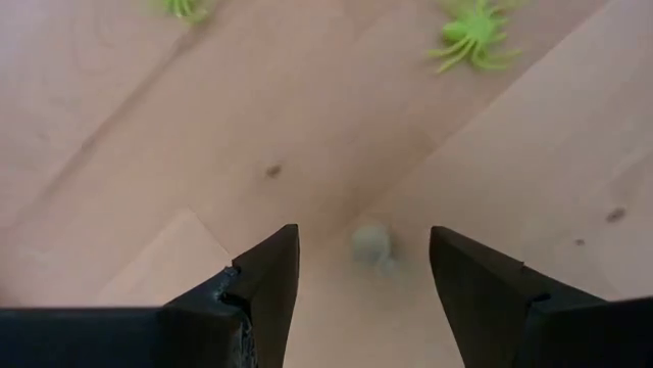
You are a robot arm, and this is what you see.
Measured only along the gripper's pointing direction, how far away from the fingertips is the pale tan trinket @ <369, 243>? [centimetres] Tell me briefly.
Roughly 1.1 cm.
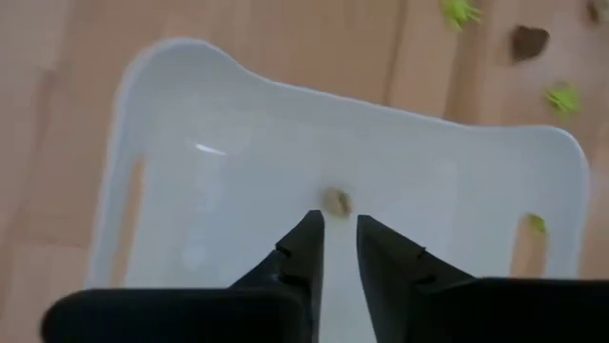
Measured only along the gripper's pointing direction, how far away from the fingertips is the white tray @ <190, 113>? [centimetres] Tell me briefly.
Roughly 7.9 cm.
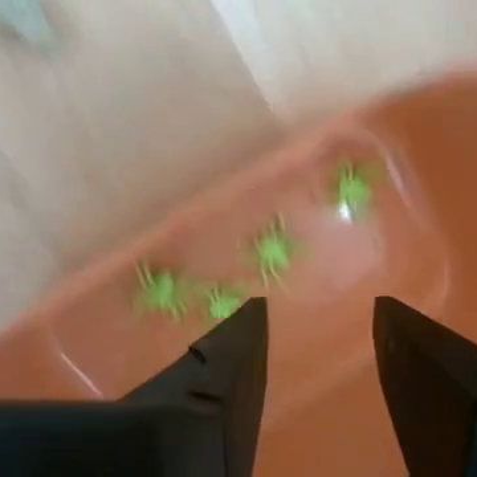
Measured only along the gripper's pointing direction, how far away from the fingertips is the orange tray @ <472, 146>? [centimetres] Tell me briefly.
Roughly 6.1 cm.
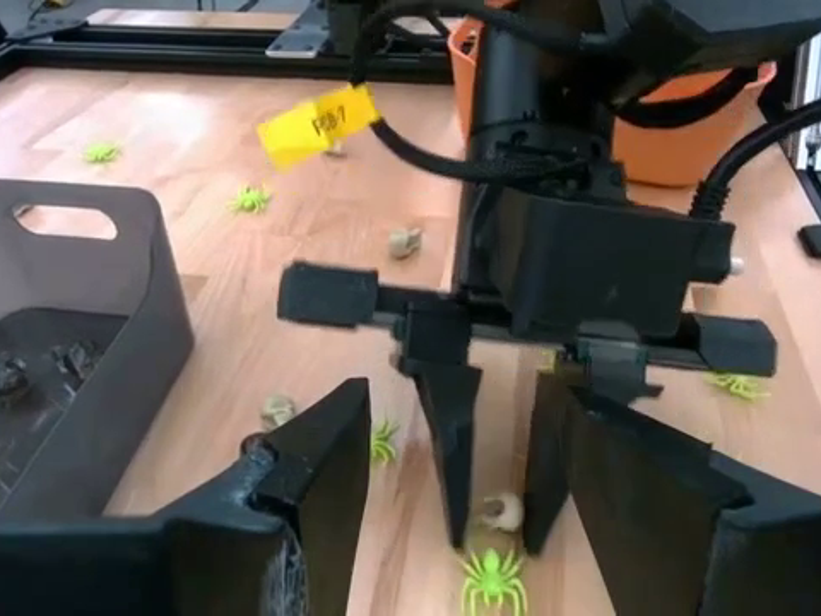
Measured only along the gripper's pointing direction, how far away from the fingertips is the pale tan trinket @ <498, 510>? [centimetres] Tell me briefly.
Roughly 8.6 cm.
